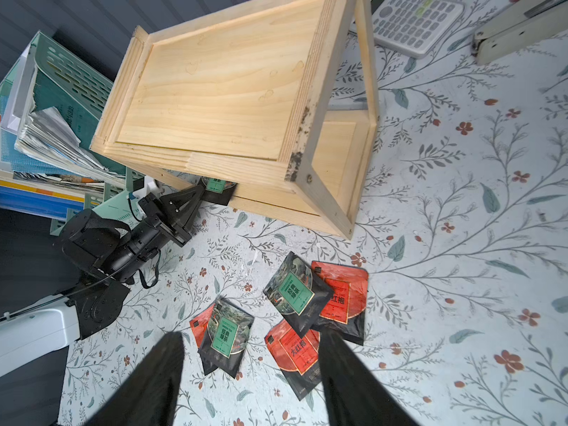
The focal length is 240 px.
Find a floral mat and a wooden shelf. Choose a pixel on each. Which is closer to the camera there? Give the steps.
Floral mat: at (476, 221), depth ≈ 28.1 cm
Wooden shelf: at (217, 92), depth ≈ 24.2 cm
Depths: 24.2 < 28.1
Closer to the camera: wooden shelf
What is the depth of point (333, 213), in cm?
23.9
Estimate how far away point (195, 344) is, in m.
0.43
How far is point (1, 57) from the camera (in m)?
0.52
